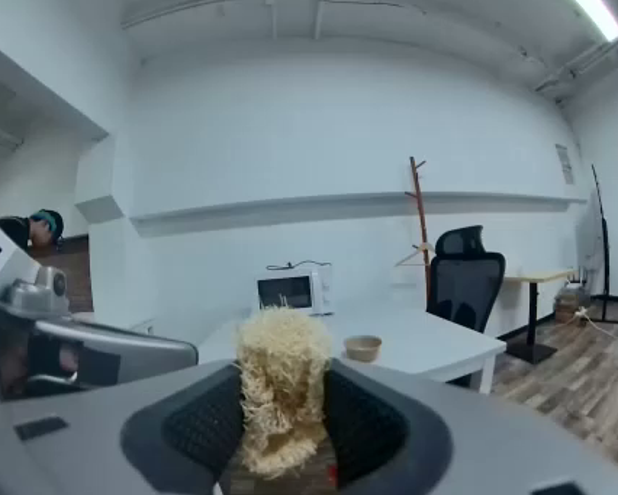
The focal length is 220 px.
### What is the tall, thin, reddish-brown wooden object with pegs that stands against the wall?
It is a coat rack.

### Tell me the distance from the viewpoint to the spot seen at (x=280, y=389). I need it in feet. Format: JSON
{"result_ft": 0.3}

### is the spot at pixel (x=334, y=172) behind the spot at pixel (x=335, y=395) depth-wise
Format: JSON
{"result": true}

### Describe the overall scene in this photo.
A gripper holds a pale, shaggy, stringy block in a white-walled room with a wood-look floor. Beyond it are a white table with a microwave and a small tan bowl, a black mesh office chair, a wooden coat rack and another table. A person wearing a dark cap is partly visible at the left.

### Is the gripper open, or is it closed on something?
It is closed on something, with its two dark jaws holding a pale, stringy block.

